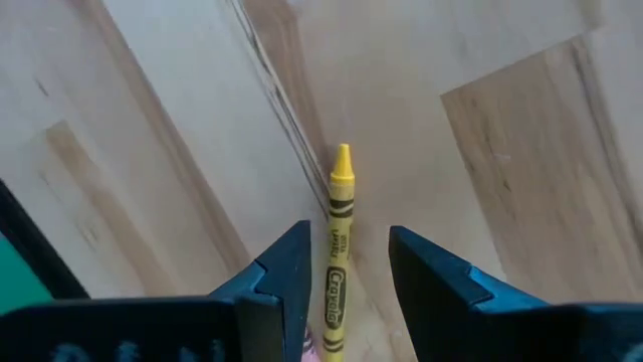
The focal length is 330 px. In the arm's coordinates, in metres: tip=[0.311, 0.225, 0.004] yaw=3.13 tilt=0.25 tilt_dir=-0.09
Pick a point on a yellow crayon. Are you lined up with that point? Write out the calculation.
Yellow crayon: at (337, 250)
Going straight down, the gripper lands at: (362, 222)
Gap right in the picture ≈ -0.008 m
Gap up in the picture ≈ -0.010 m
Picture right, in the arm's axes = (cos(yaw), sin(yaw)) = (cos(3.13), sin(3.13)) = (-1.000, 0.012)
Picture up, in the arm's axes = (-sin(yaw), cos(yaw)) = (-0.012, -1.000)
Move = gap right * picture right + gap up * picture up = -0.008 * (-1.000, 0.012) + (-0.010) * (-0.012, -1.000) = (0.008, 0.010) m
New position = tip + move = (0.311, 0.225) + (0.008, 0.010) = (0.319, 0.235) m
Distance to move = sqrt(0.008^2 + 0.010^2) = 0.013 m
Lined up (within 0.02 m)? 0.013 < 0.02, so yes
